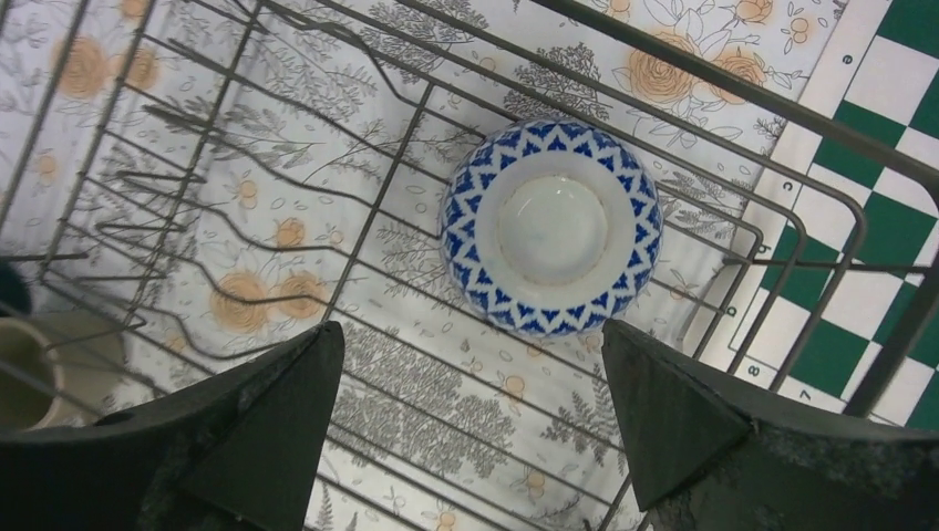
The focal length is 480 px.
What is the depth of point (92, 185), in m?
0.31
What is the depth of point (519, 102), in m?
0.28
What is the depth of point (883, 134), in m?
0.26
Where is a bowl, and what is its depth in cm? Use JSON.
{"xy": [549, 227], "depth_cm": 20.0}
